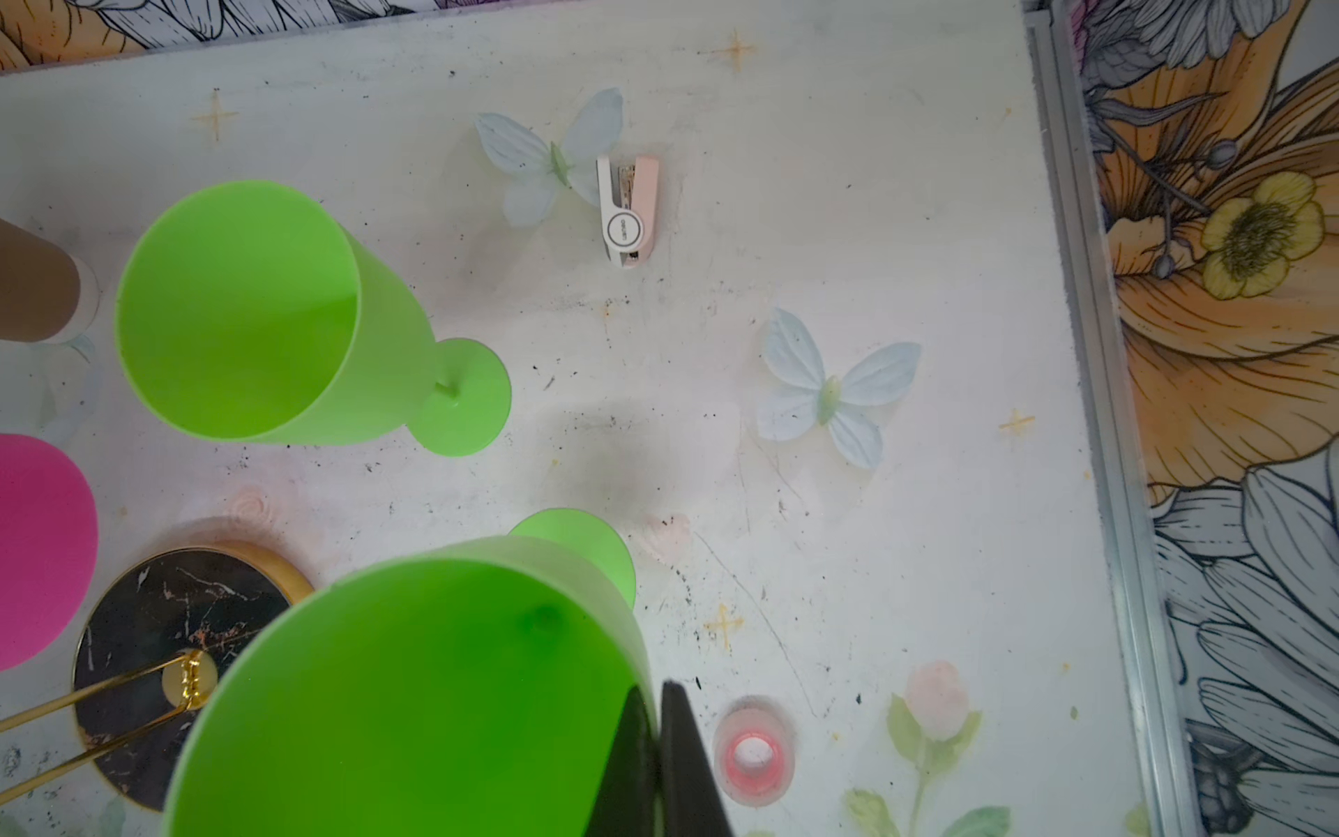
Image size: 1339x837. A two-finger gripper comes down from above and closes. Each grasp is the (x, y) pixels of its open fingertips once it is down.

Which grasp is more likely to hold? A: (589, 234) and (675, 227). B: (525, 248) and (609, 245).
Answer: A

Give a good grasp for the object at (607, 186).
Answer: [[588, 220], [672, 220]]

